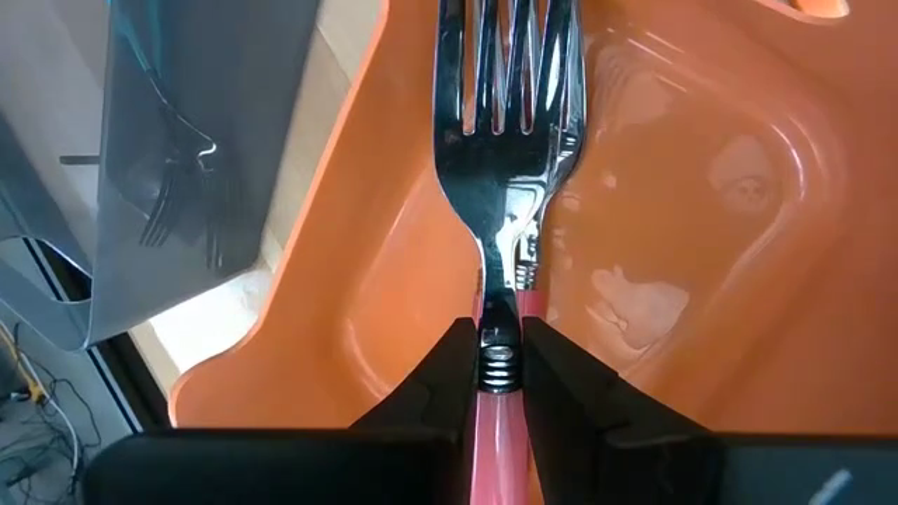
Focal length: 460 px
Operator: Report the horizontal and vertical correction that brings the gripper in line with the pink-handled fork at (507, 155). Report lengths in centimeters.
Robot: Right: 0.2 cm, then up: 4.2 cm
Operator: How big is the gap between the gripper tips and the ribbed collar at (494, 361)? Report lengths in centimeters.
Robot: 1.3 cm
